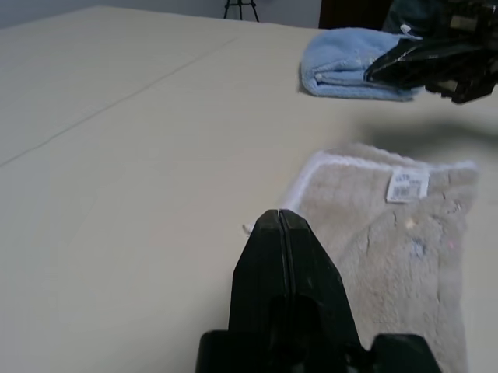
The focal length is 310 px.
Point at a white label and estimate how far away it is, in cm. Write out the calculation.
Pixel: (408, 186)
Endpoints: (387, 186), (428, 186)
Span in pixels = 428 - 387 = 41 px
Physical span ≈ 3.7 cm
Distance = focal length × physical span / span in pixels = 310 × 3.7 / 41 = 28.0 cm
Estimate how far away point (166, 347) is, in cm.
17.7
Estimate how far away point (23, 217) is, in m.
0.26
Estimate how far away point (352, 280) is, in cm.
20.1
